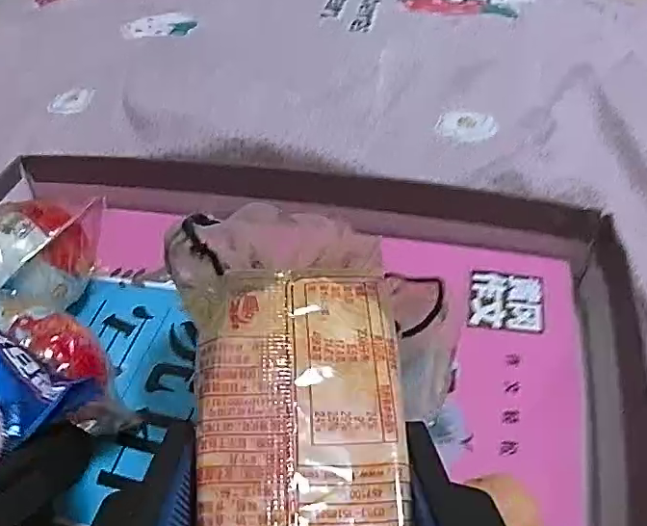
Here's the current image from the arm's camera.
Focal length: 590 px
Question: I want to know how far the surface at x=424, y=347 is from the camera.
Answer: 19.5 cm

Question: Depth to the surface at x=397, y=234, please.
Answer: 27.1 cm

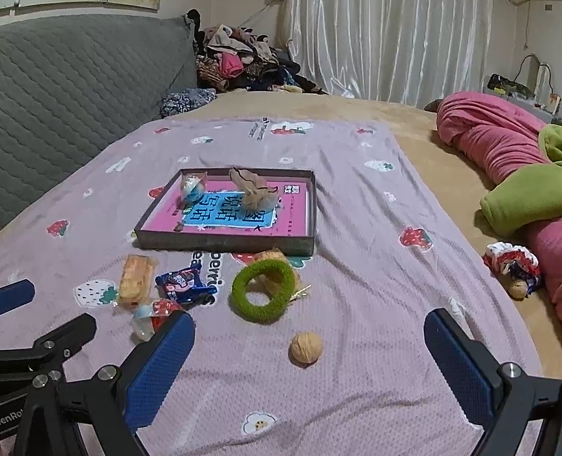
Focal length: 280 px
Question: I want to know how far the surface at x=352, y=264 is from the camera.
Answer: 39.7 cm

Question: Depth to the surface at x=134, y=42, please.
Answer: 99.8 cm

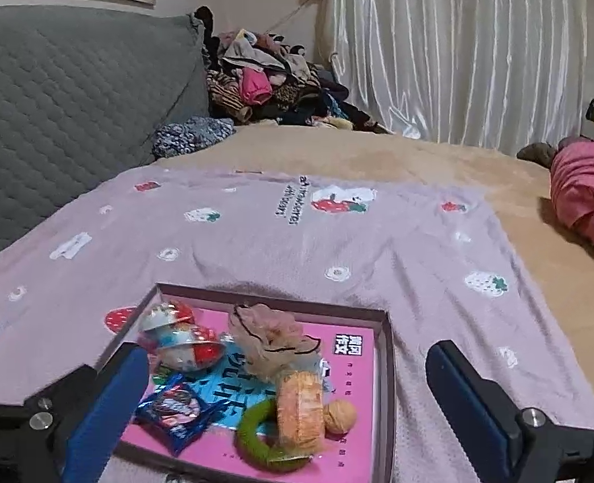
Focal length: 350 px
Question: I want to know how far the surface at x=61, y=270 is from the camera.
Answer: 49.3 cm

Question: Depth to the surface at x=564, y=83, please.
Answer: 201.8 cm

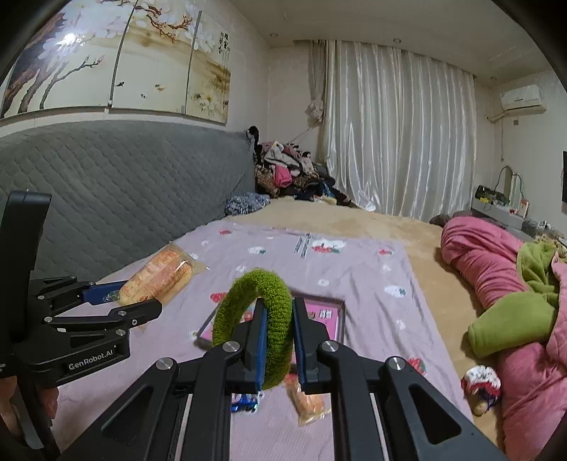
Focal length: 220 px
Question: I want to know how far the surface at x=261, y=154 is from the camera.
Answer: 212.4 cm

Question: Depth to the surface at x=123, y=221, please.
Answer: 68.8 cm

